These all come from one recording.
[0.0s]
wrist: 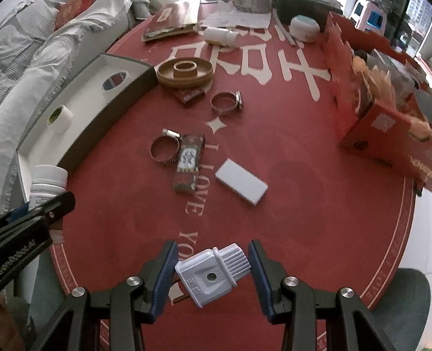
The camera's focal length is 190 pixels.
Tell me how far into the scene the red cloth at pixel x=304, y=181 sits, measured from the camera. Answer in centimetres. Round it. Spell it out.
Nineteen centimetres.
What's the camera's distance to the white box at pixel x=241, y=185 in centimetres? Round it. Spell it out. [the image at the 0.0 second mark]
Nineteen centimetres.
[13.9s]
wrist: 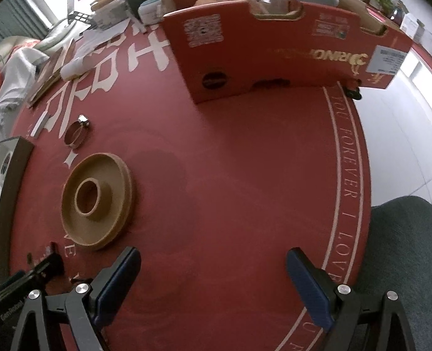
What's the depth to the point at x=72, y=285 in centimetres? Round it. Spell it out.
Twelve centimetres.
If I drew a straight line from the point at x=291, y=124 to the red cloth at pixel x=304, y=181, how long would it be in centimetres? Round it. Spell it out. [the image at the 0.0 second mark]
Eight centimetres.
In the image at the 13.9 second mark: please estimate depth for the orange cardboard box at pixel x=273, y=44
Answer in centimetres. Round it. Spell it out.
Twelve centimetres.
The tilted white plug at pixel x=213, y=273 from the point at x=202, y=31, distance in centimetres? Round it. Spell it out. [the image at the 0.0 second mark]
Forty-six centimetres.
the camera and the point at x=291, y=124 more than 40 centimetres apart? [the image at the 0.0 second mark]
No.
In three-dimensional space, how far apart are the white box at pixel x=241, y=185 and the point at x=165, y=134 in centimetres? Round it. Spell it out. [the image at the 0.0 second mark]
Eleven centimetres.
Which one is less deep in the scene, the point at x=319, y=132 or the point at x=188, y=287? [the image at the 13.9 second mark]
The point at x=188, y=287.
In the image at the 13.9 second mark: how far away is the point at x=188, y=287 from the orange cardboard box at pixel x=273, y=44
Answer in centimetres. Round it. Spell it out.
Nineteen centimetres.
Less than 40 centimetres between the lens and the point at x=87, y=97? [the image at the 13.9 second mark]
Yes.
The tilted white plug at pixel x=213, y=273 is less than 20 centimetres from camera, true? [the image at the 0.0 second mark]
Yes.
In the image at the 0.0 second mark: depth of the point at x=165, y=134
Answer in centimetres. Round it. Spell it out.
Twenty-two centimetres.
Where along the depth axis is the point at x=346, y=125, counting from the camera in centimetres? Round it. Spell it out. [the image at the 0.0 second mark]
Eighteen centimetres.
